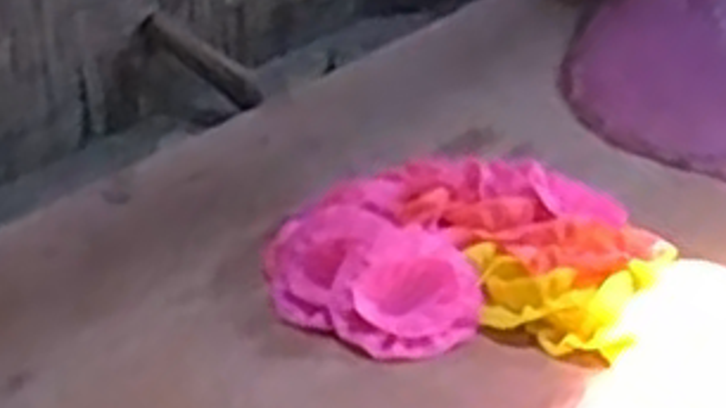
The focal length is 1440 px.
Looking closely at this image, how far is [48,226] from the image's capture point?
2.746 feet

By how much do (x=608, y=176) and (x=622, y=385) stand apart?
0.901ft

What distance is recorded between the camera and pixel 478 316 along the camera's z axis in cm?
74.3

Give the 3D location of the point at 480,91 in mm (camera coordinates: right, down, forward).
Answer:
(83, -79, 1013)

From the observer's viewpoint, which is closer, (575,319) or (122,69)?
(575,319)

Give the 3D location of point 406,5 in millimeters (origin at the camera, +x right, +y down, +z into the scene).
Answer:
(41, -181, 1330)

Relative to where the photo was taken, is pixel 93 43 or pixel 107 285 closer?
pixel 107 285

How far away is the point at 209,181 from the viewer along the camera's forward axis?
2.936 feet

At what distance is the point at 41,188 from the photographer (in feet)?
3.454

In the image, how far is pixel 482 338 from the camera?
740 millimetres

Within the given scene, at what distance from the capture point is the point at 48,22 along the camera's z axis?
41.78 inches

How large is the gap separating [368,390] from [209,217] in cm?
21.5

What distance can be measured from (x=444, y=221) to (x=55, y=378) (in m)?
0.226

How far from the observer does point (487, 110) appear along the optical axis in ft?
3.309

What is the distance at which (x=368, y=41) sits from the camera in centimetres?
128.7

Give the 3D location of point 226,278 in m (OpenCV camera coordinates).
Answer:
(-0.078, 0.043, 0.834)

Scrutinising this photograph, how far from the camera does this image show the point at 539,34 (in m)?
1.033

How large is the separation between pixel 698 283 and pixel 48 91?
1.739 feet

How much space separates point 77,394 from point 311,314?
12.5cm

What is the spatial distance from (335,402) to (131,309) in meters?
0.138
